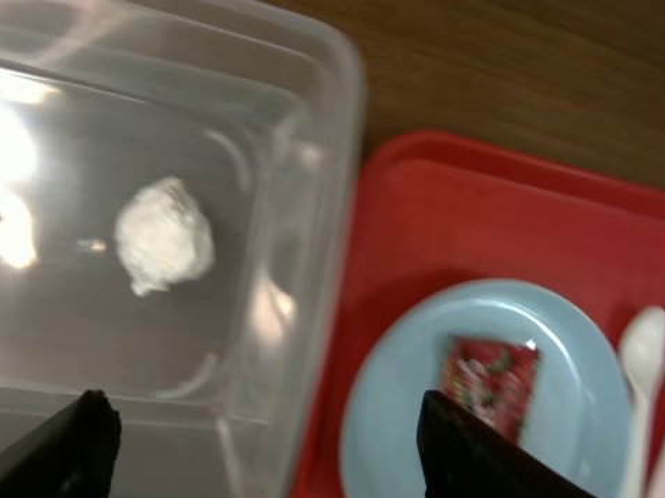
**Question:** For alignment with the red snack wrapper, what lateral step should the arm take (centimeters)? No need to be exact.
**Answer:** right 13 centimetres

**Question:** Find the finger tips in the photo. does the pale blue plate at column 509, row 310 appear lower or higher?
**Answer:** higher

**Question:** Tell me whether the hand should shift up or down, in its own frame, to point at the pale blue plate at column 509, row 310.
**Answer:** down

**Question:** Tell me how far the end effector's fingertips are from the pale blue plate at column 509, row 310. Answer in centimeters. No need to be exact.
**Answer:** 23 centimetres

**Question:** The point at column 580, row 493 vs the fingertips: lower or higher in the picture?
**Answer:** lower

